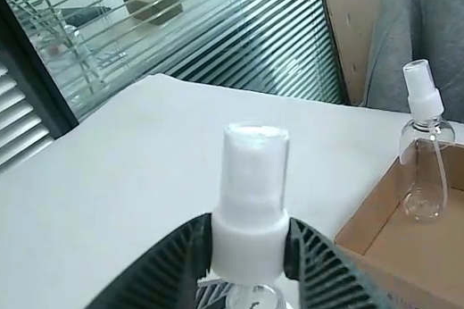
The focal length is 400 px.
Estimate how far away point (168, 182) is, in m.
0.511
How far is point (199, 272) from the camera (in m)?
0.117
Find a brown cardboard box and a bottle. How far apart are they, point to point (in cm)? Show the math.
Brown cardboard box: pixel (458, 273), depth ~ 33.1 cm
Bottle: pixel (427, 134), depth ~ 33.8 cm
Difference across the image ~ 11.7 cm
Depth difference = 33.8 - 33.1 = 0.7 cm
Total distance = sqrt(difference across the image**2 + depth difference**2) = sqrt(11.7**2 + 0.7**2) = 11.7 cm
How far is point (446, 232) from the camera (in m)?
0.364
